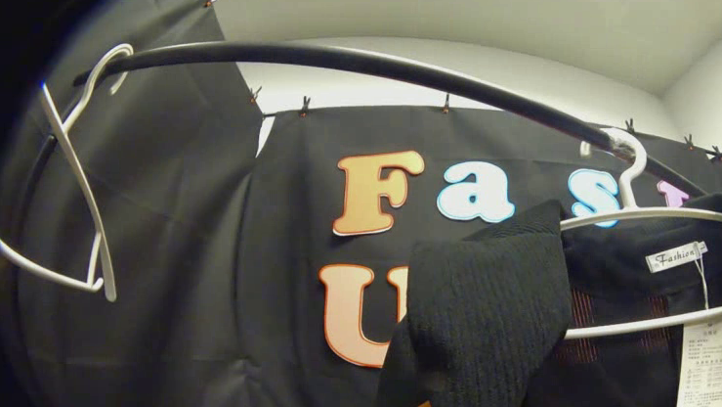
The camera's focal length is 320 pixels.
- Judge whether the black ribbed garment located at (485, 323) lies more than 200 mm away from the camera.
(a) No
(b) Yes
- a
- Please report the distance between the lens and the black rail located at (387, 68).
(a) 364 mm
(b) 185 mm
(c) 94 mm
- b
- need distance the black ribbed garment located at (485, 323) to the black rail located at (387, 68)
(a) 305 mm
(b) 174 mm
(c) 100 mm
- b
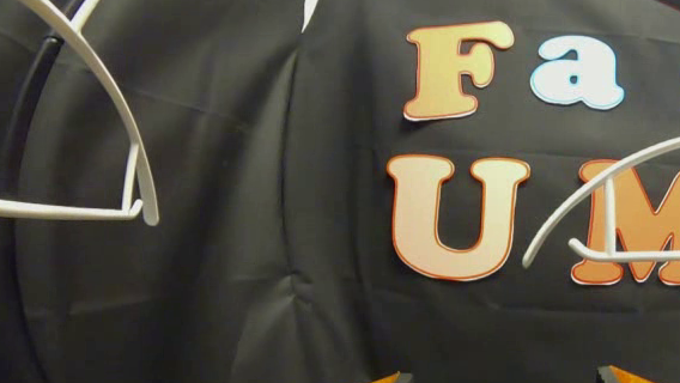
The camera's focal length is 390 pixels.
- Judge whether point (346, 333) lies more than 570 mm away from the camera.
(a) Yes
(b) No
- a
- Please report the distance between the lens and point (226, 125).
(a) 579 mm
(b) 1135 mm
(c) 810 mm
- c
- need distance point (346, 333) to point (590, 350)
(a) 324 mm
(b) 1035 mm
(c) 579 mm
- c
